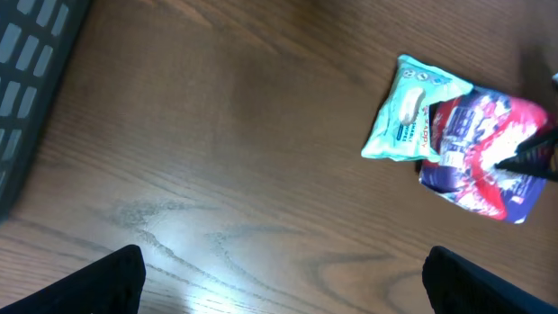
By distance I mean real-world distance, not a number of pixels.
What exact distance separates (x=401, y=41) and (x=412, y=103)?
8.5 centimetres

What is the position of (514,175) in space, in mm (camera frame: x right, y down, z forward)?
(257, 21, 311)

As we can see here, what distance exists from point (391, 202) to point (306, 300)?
15.3 centimetres

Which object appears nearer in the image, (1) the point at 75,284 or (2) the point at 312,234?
(1) the point at 75,284

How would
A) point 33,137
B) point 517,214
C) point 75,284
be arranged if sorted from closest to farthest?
point 75,284 < point 33,137 < point 517,214

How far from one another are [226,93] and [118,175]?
14.0 cm

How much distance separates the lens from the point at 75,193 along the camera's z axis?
0.293 metres

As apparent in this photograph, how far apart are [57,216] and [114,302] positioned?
272mm

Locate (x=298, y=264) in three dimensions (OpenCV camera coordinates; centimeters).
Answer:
(2.2, 12.3, 33.4)

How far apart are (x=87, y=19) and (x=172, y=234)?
0.234 m

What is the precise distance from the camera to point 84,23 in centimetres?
29.3

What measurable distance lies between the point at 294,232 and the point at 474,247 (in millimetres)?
243

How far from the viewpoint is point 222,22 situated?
31.5 cm

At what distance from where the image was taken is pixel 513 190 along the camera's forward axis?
12.32 inches

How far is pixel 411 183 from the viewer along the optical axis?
1.167 ft

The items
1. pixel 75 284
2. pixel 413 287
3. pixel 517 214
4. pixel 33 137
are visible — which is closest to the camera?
pixel 75 284

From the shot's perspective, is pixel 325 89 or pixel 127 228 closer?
pixel 127 228

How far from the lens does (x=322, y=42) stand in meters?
0.334

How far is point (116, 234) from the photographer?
0.300m

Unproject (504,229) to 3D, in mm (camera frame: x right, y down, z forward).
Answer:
(301, 97, 380)

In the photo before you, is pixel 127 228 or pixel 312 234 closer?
pixel 127 228

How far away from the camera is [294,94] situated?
32.9cm

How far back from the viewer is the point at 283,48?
1.070ft
